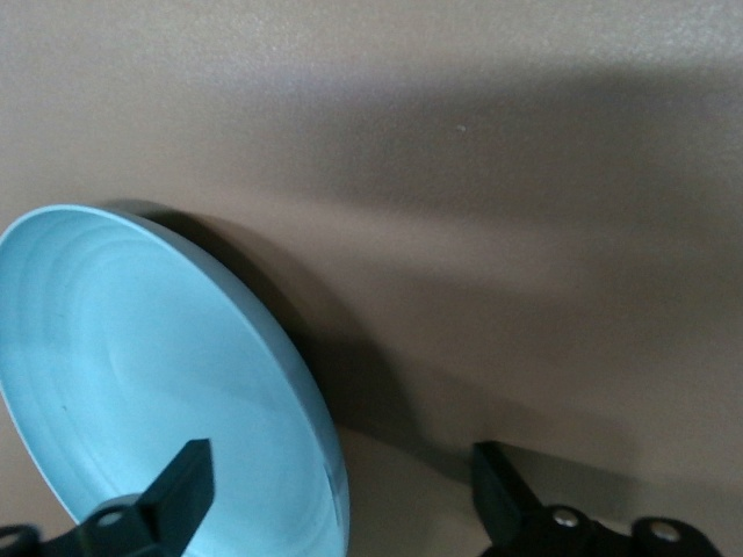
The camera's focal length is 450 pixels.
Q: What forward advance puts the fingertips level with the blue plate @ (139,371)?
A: Estimated 4.5 centimetres.
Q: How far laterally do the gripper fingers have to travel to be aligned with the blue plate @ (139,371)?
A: Best guess: 9.7 centimetres left.
